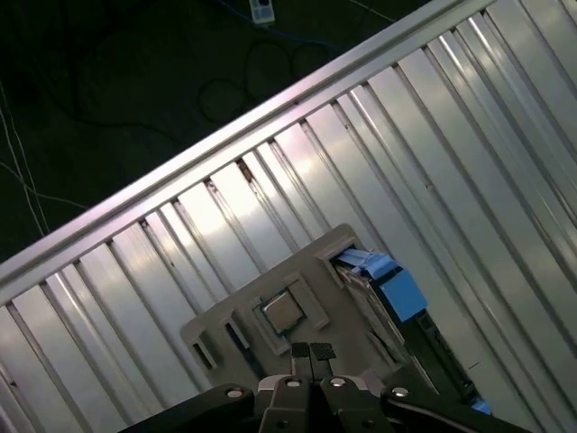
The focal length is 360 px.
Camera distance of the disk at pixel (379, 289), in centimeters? 22.2 cm
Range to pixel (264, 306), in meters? 0.355 m
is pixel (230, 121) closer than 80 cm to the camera nope
